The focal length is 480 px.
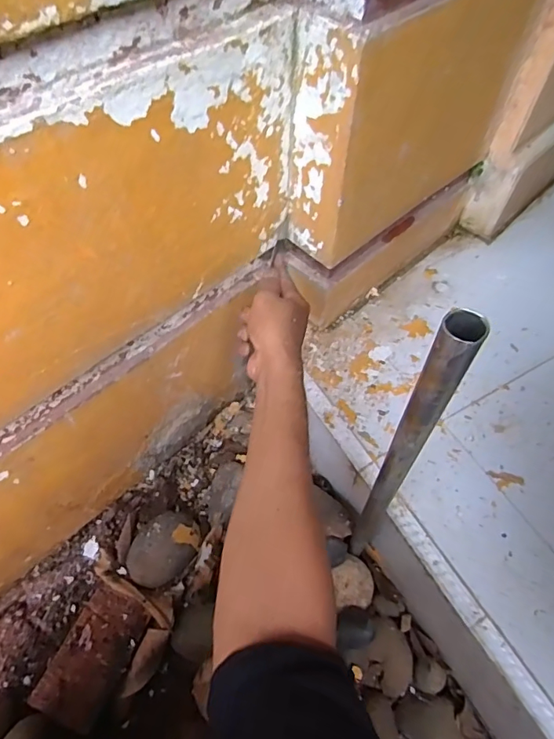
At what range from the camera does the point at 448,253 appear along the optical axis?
80.2 cm

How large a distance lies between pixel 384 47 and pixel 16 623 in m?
0.805

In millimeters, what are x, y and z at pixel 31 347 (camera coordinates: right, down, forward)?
(-225, -20, 443)

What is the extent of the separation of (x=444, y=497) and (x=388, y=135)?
1.350ft

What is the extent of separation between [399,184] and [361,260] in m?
0.108

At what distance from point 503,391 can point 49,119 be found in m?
0.601

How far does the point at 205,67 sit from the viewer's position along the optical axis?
39.5 cm

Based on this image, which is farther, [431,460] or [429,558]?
[431,460]

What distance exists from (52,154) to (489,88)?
1.771 feet

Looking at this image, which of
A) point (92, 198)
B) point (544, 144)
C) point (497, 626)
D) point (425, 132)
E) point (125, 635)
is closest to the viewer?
point (92, 198)

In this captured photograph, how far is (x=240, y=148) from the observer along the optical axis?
47.9cm

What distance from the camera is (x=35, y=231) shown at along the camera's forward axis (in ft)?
1.240

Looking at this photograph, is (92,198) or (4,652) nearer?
(92,198)

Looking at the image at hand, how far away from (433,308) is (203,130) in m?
0.448

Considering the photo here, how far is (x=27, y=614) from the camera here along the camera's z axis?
2.178 ft

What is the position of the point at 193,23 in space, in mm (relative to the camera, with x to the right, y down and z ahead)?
(-66, -272, 380)

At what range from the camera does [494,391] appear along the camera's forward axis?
2.157 ft

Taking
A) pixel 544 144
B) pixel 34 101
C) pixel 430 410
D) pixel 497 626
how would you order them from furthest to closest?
pixel 544 144, pixel 497 626, pixel 34 101, pixel 430 410

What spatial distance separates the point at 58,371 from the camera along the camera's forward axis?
1.591 ft

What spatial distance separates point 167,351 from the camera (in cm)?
60.3

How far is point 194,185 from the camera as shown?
468mm

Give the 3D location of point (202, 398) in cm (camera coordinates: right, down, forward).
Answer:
(-11.3, 4.5, 73.2)

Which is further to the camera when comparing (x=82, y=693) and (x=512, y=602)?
(x=82, y=693)
